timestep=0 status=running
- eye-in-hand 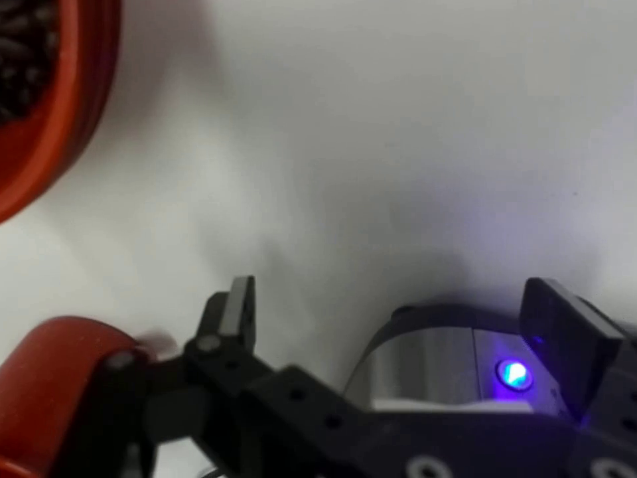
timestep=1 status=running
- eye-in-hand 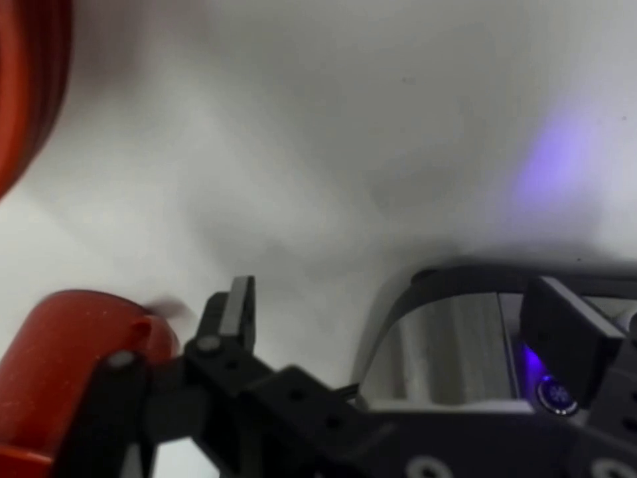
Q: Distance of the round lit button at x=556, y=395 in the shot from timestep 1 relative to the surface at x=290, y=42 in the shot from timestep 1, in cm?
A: 12
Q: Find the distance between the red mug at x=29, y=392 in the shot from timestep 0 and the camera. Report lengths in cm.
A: 20
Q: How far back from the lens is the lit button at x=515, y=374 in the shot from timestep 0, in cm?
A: 16
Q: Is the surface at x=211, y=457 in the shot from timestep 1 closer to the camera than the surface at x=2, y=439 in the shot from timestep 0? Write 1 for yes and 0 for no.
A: 1
